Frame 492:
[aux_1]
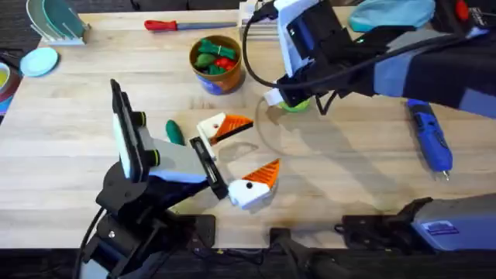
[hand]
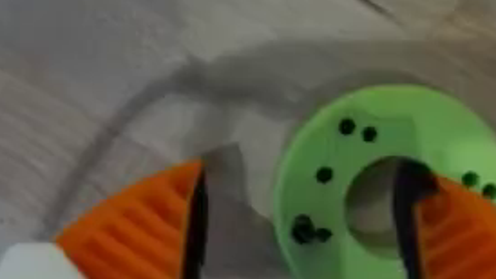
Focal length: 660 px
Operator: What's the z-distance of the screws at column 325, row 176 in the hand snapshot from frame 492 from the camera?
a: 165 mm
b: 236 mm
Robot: b
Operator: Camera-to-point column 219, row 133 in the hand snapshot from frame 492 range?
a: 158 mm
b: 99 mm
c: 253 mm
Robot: c
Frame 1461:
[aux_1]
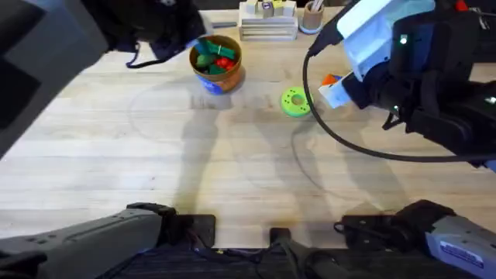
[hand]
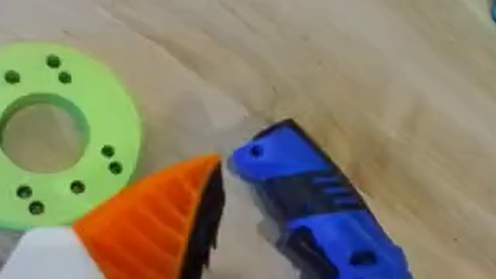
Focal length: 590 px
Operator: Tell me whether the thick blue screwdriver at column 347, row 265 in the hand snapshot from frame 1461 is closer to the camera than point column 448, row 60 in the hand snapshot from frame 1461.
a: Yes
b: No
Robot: a
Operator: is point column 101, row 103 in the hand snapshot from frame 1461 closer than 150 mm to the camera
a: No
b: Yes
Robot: a
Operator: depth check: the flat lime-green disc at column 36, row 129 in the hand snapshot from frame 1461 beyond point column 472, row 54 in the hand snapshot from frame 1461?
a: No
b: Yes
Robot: a
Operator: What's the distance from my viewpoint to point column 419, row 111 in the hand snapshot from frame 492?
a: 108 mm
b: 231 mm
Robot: b
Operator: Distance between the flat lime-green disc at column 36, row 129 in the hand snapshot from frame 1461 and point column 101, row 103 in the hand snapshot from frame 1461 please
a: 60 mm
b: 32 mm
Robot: b
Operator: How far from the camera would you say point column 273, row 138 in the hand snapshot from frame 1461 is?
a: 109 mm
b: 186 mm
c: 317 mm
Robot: c
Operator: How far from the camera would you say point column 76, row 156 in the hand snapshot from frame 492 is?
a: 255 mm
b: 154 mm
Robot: a
